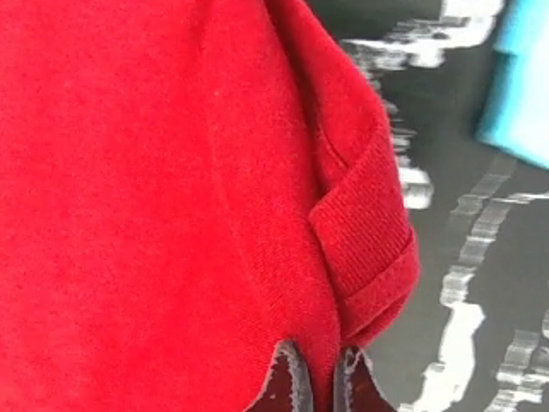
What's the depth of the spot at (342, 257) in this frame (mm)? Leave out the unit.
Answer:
146
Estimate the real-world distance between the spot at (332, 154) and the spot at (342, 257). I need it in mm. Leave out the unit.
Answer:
26
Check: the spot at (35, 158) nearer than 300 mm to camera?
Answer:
yes
